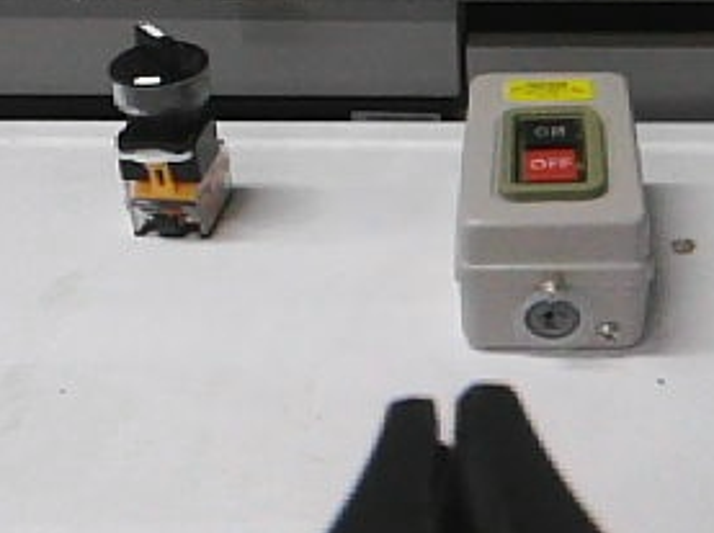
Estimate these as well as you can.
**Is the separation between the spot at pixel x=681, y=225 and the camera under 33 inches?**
Yes.

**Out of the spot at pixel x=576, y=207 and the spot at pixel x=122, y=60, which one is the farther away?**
The spot at pixel x=122, y=60.

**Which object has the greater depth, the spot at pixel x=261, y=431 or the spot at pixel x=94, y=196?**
The spot at pixel x=94, y=196.

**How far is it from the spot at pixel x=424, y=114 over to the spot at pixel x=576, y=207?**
About 6.7 inches.

